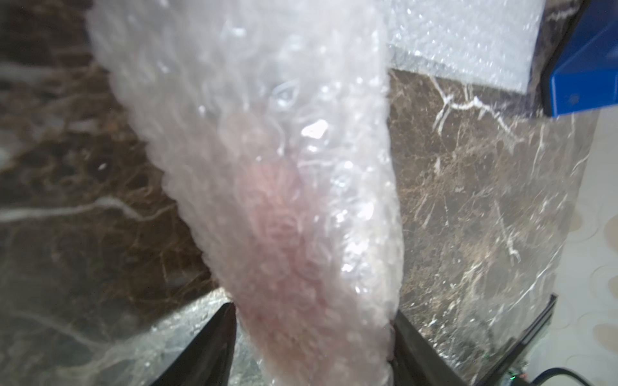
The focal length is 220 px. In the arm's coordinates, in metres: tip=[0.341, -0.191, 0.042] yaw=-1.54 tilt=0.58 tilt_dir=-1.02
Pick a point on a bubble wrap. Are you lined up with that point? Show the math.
Bubble wrap: pixel (466, 41)
Where the gripper would land: (277, 276)
Error right in the image ~ 0.152 m
Error up in the image ~ 0.141 m
Image right, in the arm's axes = (cos(yaw), sin(yaw)) = (cos(-1.54), sin(-1.54)) = (0.031, -1.000)
Image up, in the arm's axes = (-sin(yaw), cos(yaw)) = (1.000, 0.031)
Move = error right * image right + error up * image up = 0.152 * (0.031, -1.000) + 0.141 * (1.000, 0.031) = (0.146, -0.148) m
Target = tip + move = (0.341, -0.191) + (0.146, -0.148) = (0.487, -0.339) m
Length of the move = sqrt(0.146**2 + (-0.148)**2) = 0.208 m
Lined up (within 0.02 m)? 0.208 >= 0.02, so no
